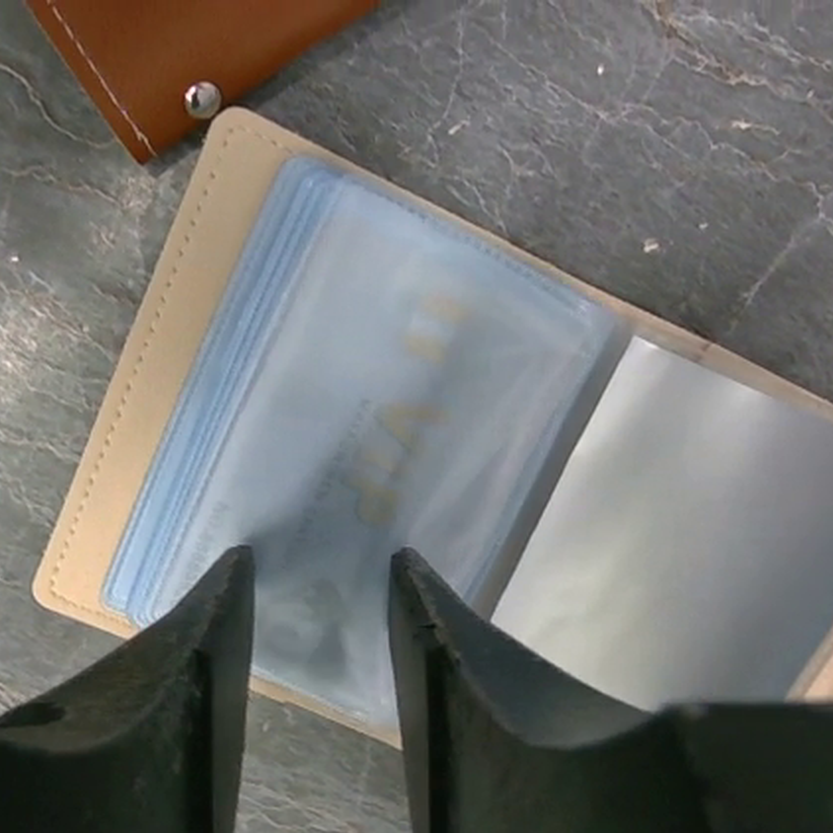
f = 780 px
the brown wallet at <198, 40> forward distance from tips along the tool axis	56 mm
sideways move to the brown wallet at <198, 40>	Left by 19 mm
